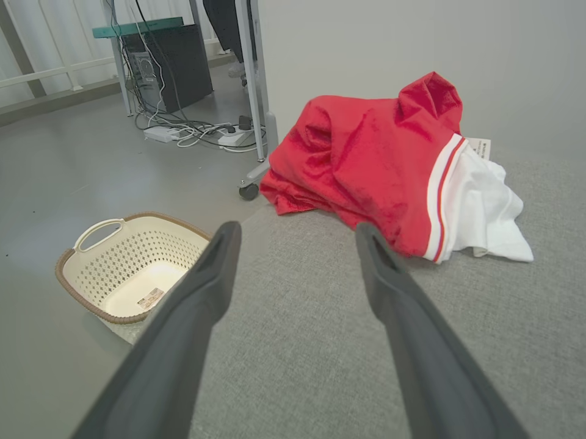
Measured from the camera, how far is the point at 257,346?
21.3 cm

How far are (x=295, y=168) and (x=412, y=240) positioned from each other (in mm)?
141

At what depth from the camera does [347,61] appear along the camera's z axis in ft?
2.504

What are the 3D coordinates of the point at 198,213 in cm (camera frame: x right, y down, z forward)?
(-33.3, -2.3, 106.1)

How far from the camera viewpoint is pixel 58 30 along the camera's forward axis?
2207mm

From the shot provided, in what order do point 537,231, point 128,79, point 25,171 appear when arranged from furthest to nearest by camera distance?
1. point 128,79
2. point 25,171
3. point 537,231

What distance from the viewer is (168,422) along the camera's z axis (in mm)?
59

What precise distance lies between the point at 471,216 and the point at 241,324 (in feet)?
0.665

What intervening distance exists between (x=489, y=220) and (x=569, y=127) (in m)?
0.525

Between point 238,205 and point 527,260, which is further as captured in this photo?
point 238,205

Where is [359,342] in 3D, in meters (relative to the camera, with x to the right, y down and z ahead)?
(0.045, 0.083, 0.200)

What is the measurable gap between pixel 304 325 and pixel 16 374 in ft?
2.350

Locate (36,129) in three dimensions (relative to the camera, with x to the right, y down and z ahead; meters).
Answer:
(-1.742, -0.613, 2.015)

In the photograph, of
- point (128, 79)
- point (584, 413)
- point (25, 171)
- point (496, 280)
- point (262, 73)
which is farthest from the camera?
point (128, 79)

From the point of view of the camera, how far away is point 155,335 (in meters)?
0.067

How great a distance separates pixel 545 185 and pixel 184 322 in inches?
14.97

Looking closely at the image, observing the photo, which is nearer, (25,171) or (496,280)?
(496,280)

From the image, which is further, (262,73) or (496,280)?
(262,73)

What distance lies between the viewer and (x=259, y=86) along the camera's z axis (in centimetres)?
125.2

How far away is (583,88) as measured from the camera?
1.674 ft

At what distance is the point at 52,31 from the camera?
7.151 ft

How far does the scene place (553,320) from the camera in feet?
0.604

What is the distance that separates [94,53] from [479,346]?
3.198 meters
